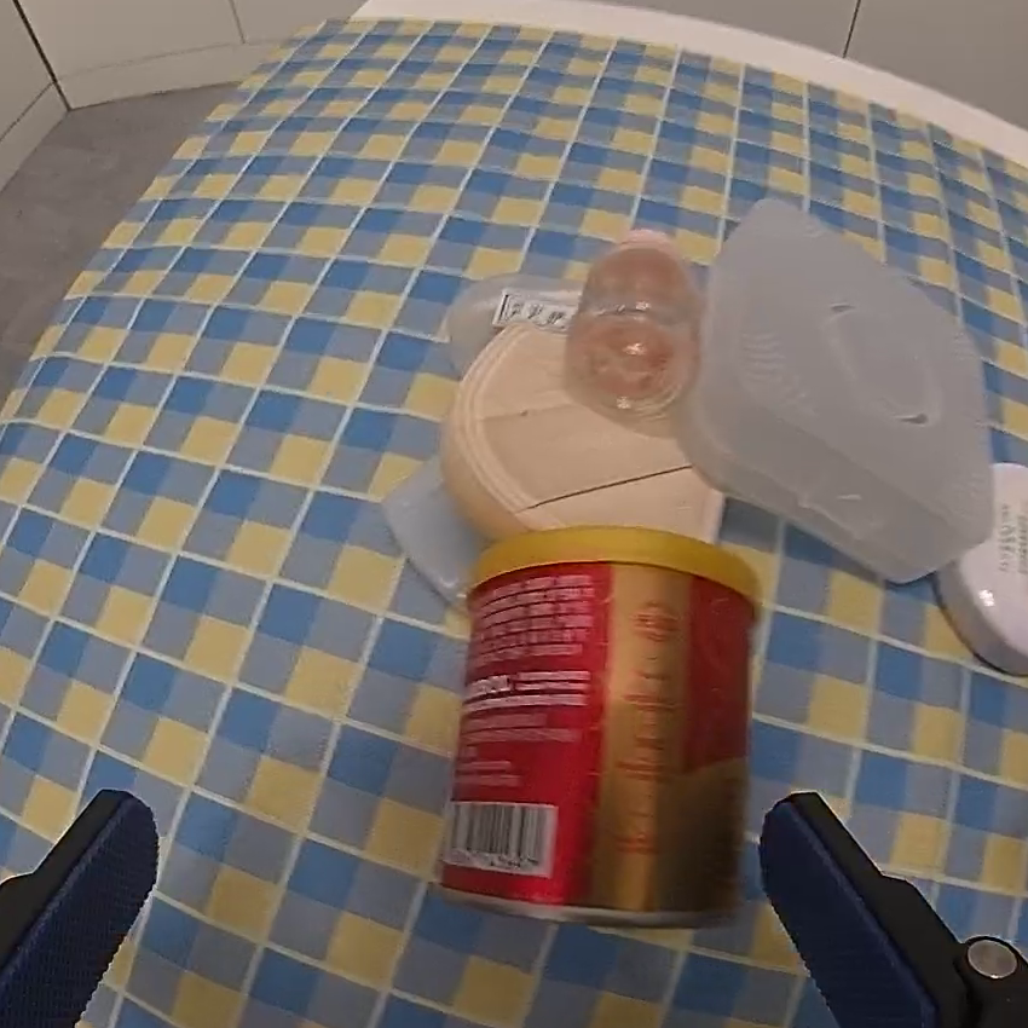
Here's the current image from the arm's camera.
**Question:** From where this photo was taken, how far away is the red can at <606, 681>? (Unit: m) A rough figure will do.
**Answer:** About 0.11 meters from the camera.

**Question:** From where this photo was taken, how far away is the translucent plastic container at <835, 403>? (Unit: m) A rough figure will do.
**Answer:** About 0.14 meters from the camera.

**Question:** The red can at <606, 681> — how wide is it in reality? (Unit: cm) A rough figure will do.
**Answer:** Just about 5 centimeters.

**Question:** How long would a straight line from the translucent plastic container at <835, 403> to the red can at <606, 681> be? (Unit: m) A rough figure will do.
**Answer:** Around 0.09 meters.

